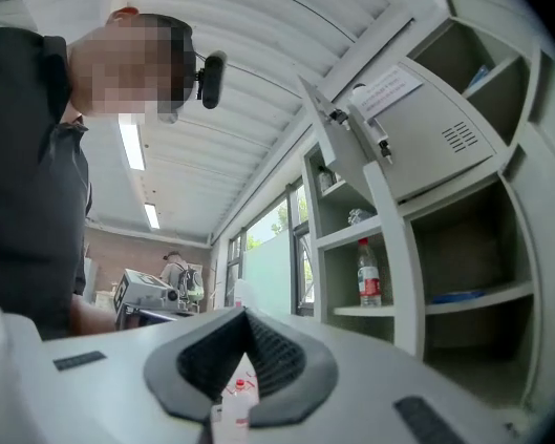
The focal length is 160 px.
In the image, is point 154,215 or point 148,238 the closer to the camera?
point 154,215

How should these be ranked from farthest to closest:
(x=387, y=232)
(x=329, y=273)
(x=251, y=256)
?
(x=251, y=256), (x=329, y=273), (x=387, y=232)

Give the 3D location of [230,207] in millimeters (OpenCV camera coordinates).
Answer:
(-972, -314, 3190)

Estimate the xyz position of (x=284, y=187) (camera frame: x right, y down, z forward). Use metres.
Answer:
(0.107, -0.485, 2.225)

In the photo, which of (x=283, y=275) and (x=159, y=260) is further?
(x=159, y=260)

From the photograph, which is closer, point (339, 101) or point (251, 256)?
point (339, 101)

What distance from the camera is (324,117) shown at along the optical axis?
0.308m

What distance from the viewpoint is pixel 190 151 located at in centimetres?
185.2

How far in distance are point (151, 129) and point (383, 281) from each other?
2.503 meters

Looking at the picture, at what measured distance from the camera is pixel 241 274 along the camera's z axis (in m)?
3.047

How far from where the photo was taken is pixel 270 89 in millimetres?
1317

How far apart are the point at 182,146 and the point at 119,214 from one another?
3225 mm

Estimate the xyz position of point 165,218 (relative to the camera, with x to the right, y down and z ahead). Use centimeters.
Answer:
(-286.0, -11.7, 346.5)

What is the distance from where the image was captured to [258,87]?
4.217ft

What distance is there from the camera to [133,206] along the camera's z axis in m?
2.758

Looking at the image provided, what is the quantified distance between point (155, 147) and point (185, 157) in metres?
0.434

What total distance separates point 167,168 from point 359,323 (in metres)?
2.789

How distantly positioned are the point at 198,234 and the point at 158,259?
1.420 metres

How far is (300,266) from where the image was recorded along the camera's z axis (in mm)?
1693

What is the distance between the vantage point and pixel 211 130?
163.5 cm

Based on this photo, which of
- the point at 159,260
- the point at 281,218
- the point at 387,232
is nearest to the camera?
the point at 387,232

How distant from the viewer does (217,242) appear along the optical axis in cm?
420.0

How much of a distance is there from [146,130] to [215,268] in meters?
3.388
